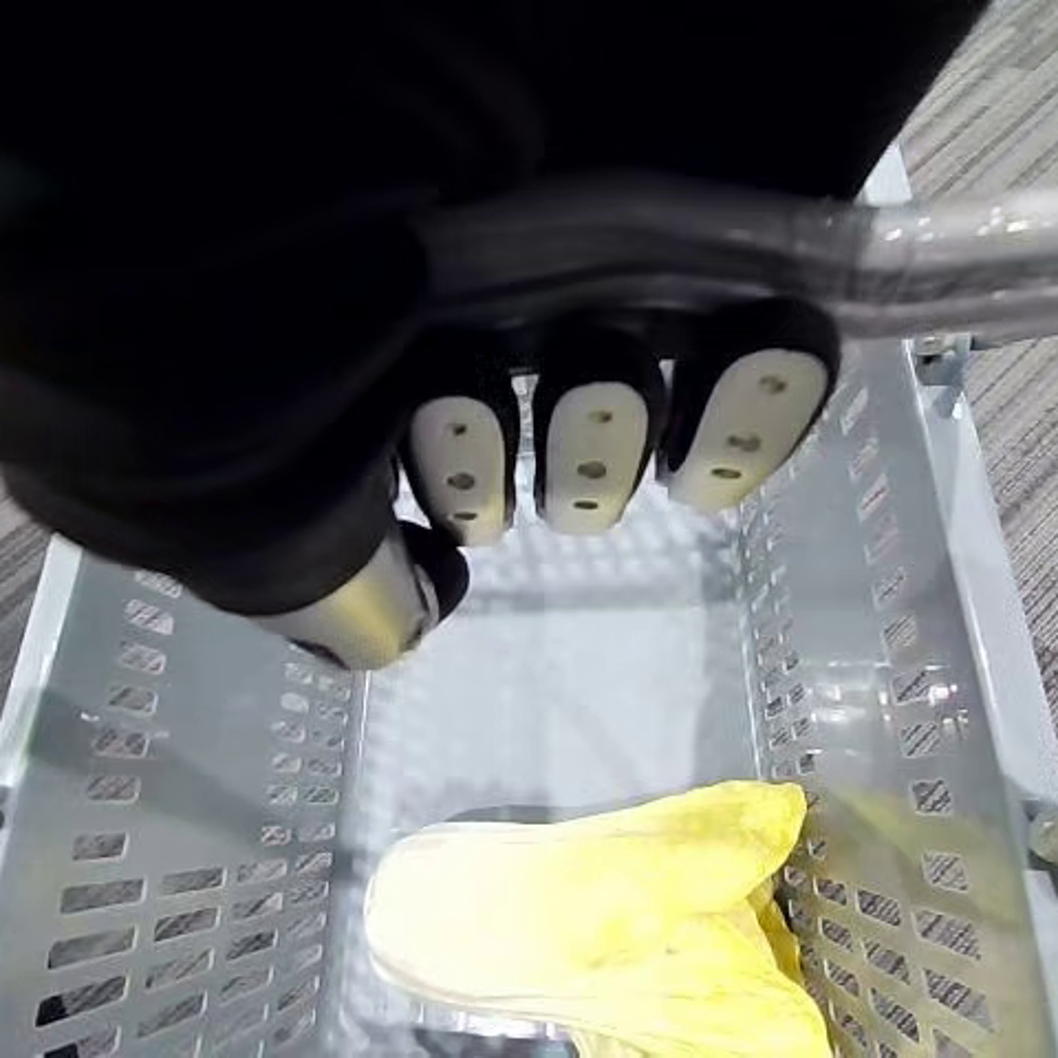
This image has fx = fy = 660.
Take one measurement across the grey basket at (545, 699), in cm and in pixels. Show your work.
True size: about 22.5 cm
Endpoints: (9, 699), (1043, 699)
Size in the image = 1043 - 9 = 1034 px
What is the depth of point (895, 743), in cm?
15.7
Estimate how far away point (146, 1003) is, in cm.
19.6
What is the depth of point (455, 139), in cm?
5.4
